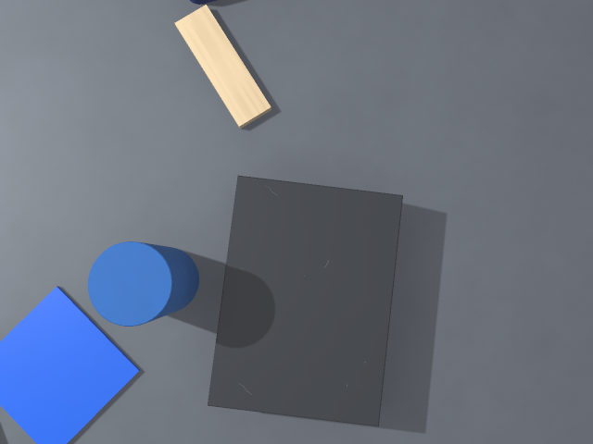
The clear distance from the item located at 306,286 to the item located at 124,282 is 2.1 centimetres.
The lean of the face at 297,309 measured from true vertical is 90 deg.
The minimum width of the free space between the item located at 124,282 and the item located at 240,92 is 9.6 centimetres.
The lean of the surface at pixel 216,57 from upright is 90 deg.
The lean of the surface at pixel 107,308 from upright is 90 deg.
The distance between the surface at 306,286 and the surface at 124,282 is 11.2 centimetres.
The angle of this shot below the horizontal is 85 deg.
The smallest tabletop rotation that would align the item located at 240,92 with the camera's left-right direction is 58 deg.
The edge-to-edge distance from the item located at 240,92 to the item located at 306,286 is 3.9 centimetres.
